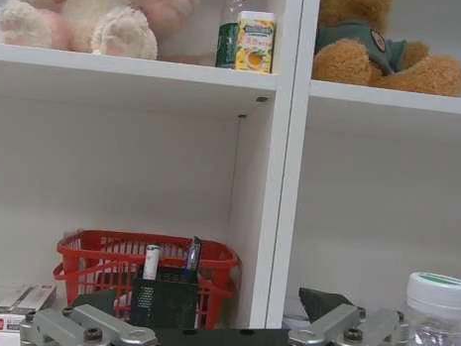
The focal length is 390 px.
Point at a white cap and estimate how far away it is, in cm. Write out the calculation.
Location: (437, 294)
Edge pixels: (435, 316), (443, 276)
Span in the image = √((443 − 435)² + (316 − 276)²) = 41 px
Real span ≈ 2.5 cm
Distance from the camera = focal length × real span / span in the image = 390 × 2.5 / 41 = 23.8 cm
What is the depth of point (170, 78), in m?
0.43
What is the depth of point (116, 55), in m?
0.44
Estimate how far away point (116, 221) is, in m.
0.68
